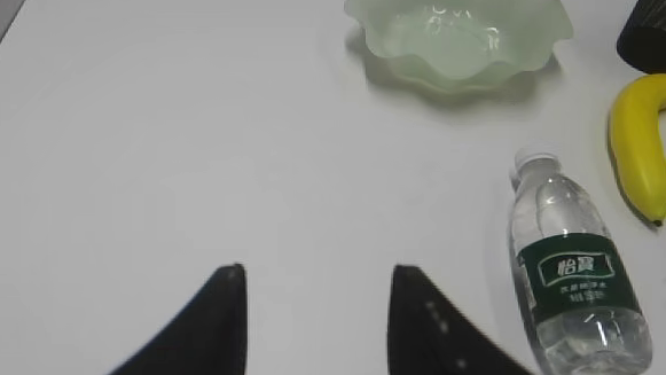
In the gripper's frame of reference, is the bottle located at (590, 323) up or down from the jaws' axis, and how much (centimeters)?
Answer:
down 13.6
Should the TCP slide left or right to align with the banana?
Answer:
right
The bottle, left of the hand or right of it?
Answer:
right
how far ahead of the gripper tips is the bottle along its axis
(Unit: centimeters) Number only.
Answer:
17.6
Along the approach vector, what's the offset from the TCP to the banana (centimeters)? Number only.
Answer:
30.9
